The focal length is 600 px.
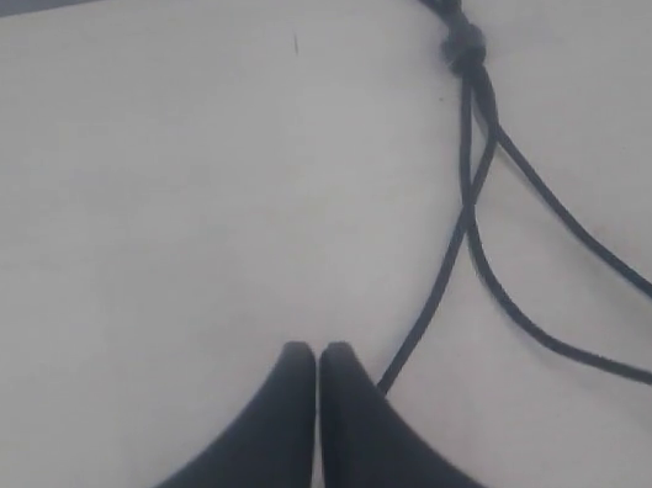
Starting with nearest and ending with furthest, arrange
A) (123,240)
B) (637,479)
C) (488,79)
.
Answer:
(637,479) → (123,240) → (488,79)

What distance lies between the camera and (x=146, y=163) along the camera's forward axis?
0.409 meters

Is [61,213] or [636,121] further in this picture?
[636,121]

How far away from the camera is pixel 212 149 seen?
0.416 m

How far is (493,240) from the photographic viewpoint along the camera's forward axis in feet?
1.280

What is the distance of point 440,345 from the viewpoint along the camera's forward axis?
35.8 cm

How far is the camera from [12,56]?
1.470ft

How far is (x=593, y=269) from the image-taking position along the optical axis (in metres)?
0.382

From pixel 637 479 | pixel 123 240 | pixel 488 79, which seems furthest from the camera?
pixel 488 79

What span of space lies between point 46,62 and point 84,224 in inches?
5.72

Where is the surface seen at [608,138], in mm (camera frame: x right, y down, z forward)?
(198, -74, 431)

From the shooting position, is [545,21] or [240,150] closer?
[240,150]

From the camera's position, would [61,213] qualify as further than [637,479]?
Yes

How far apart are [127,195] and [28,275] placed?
76mm

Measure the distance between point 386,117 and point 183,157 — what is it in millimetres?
146

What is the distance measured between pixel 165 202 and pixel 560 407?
0.881 feet

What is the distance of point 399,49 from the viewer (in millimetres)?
465

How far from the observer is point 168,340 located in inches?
13.90

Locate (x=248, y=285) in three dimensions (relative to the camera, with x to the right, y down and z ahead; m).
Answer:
(-0.048, 0.025, 0.371)

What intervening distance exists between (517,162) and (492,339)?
12.6cm

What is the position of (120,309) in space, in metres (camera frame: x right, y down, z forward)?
(-0.122, 0.039, 0.361)

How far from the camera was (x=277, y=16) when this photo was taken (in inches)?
18.78

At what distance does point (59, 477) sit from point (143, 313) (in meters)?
0.095
